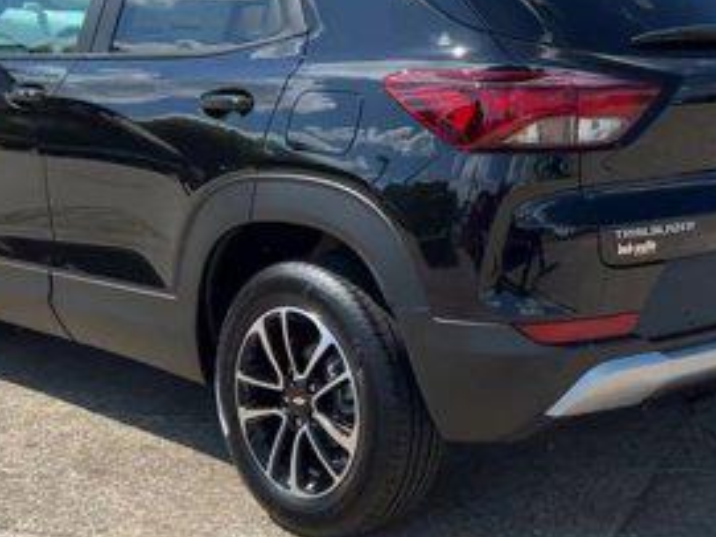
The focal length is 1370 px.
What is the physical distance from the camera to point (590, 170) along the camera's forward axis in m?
3.42

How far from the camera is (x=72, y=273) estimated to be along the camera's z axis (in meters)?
4.66

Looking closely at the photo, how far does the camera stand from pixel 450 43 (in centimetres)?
353

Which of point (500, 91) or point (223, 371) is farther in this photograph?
point (223, 371)

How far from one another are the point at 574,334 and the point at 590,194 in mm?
357

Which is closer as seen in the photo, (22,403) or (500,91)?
(500,91)

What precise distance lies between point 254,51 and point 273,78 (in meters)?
0.16

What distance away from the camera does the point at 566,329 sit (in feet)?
11.2

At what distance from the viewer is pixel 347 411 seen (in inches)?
151

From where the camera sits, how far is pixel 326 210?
12.1ft

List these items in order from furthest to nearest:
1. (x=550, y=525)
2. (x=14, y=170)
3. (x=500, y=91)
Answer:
(x=14, y=170), (x=550, y=525), (x=500, y=91)

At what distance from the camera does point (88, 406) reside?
527cm

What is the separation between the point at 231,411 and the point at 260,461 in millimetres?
172

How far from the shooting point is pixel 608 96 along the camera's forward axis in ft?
11.3

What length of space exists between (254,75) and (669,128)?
120cm

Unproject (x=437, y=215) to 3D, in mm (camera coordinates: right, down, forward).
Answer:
(200, -133, 3449)

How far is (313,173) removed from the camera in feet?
12.2

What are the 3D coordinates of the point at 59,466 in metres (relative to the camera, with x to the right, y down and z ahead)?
(-0.96, 0.64, 4.65)

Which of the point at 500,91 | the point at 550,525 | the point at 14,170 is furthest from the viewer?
the point at 14,170

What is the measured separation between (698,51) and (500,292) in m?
0.97

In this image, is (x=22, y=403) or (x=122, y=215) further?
(x=22, y=403)

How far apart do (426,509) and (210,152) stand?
124 centimetres

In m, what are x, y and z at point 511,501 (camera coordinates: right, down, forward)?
(0.47, 0.71, 4.20)
